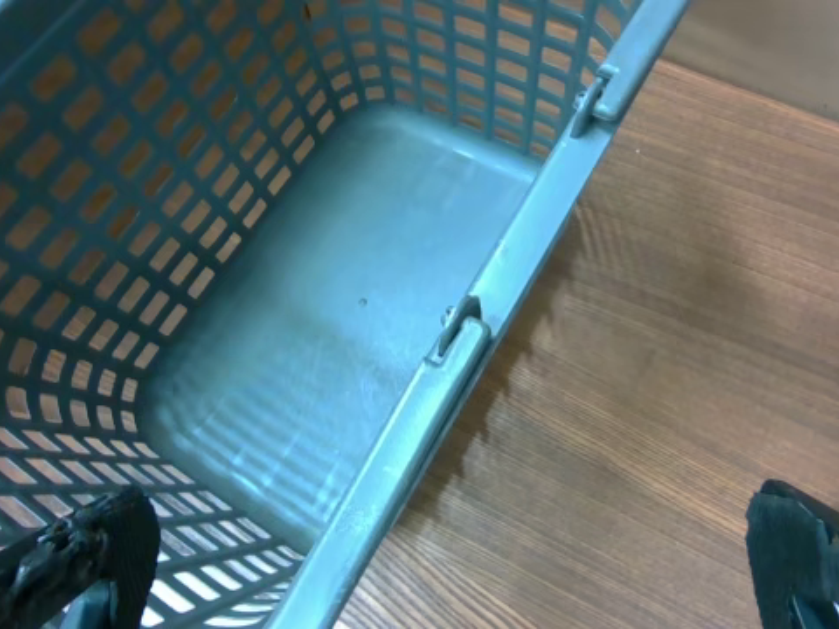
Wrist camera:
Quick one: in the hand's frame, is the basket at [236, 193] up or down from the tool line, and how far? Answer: It's 38 mm down in the gripper's frame.
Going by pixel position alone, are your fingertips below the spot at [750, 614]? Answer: No.
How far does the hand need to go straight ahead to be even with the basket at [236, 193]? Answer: Around 376 mm to go.
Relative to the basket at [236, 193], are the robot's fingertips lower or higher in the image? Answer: In the image, the robot's fingertips appear lower than the basket at [236, 193].
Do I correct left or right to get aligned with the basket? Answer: Hmm, left.
